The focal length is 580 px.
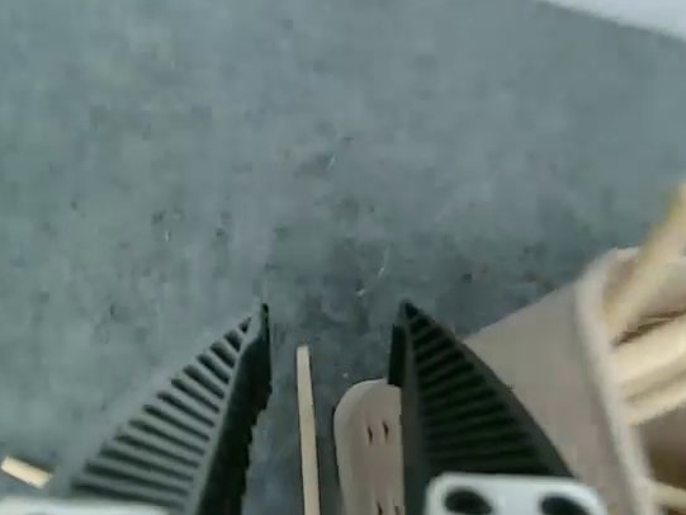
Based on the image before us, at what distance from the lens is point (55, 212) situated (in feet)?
0.710

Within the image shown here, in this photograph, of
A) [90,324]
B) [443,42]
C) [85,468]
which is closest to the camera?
[85,468]

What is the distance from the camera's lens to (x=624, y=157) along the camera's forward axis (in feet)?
1.022

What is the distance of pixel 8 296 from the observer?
0.205 metres

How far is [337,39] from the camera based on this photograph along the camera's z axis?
0.273 metres

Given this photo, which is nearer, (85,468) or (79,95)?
(85,468)

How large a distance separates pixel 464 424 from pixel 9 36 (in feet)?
0.771

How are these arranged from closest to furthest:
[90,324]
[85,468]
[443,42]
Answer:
[85,468] → [90,324] → [443,42]

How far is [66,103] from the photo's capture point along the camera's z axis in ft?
0.745

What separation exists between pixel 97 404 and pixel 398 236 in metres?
0.139

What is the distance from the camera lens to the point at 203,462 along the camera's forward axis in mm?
86

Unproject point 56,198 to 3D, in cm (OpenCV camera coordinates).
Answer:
(-11.0, -2.3, 21.8)

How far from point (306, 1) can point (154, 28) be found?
7.5 centimetres

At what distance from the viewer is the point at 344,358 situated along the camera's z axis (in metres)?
0.239

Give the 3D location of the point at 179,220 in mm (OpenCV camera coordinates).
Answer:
(-66, -15, 230)

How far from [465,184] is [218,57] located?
12.8 centimetres

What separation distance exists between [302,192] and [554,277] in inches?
5.10

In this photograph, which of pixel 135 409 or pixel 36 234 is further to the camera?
pixel 36 234

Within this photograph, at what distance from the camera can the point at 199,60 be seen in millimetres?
249

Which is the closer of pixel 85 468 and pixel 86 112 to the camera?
pixel 85 468

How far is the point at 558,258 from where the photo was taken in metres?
0.286

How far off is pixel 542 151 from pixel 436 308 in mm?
103

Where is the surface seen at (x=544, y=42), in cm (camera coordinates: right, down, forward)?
(10.8, -11.5, 31.0)
